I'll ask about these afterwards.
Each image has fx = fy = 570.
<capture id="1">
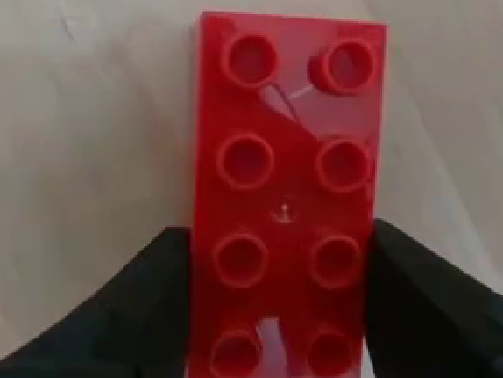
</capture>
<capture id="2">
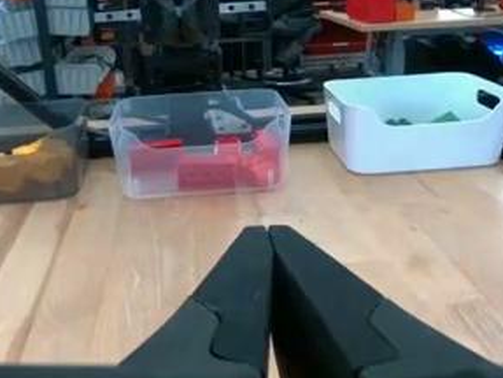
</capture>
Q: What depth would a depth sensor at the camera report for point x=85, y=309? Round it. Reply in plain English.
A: Looks like 40 centimetres.
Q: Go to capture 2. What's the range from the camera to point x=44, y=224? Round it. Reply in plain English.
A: The depth is 53 centimetres.
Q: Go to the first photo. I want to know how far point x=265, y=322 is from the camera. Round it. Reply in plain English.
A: Depth: 9 centimetres.
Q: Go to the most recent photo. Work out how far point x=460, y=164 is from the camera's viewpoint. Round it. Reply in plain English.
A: About 63 centimetres.
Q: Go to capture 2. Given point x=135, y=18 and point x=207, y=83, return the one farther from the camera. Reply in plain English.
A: That would be point x=207, y=83.
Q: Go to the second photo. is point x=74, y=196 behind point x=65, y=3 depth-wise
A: nope
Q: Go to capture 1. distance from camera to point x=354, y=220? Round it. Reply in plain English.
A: I'd say 9 centimetres.
